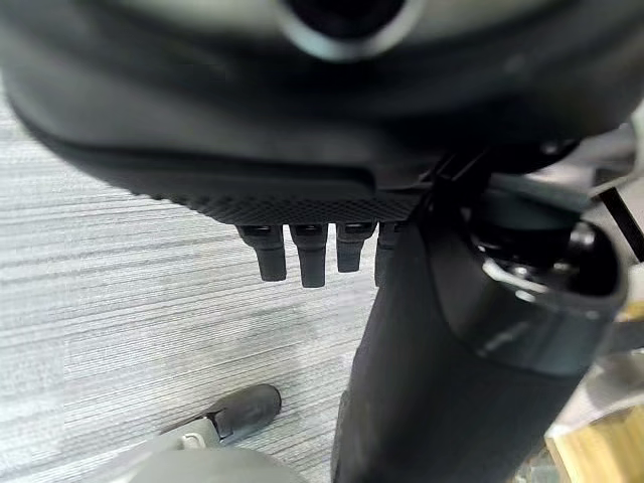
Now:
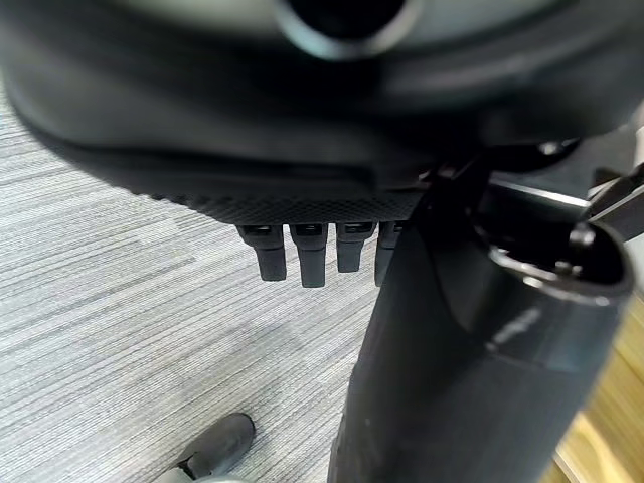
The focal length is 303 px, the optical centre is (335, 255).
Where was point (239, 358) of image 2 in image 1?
[284, 334]
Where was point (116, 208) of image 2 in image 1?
hidden
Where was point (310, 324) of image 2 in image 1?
[357, 322]
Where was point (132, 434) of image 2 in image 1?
[174, 372]
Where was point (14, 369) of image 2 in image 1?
[94, 284]
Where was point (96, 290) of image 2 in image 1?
[178, 233]
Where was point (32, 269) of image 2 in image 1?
[131, 201]
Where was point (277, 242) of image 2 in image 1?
on the gripper
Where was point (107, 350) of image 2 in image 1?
[173, 290]
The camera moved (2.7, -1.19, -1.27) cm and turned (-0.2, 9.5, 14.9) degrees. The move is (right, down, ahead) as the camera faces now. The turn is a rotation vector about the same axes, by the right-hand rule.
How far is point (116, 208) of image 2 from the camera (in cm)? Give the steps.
Same point in image 1: hidden, so can't triangulate
Depth by eye ~ 54.2 cm
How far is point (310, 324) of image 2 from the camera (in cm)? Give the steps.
Same point in image 1: (357, 322)
Lens distortion: small
With the camera's turn undone = (357, 322) rotated by (0.2, -9.5, -14.9) degrees = (324, 319)
Disparity in x = 324 - 310 = 14 px
Pixels from centre = 324 - 335 = -11 px
Depth = (focal length * move right - pixels from centre * move ahead) / disparity = (303 * 2.7 - (-11) * (-1.27)) / 14 = (818.1 - 13.97) / 14 = 804.13 / 14 = 57.4 cm
